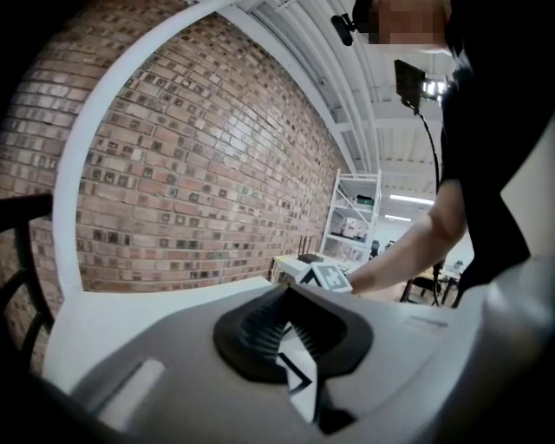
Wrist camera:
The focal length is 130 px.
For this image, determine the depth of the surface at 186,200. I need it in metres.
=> 0.565 m
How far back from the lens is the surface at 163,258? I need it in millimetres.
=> 508 mm
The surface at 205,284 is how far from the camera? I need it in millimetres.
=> 685 mm
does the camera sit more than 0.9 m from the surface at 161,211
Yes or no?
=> no
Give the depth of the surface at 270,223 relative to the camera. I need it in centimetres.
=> 102.1 cm
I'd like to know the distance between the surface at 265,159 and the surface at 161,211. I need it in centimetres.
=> 71.0 cm
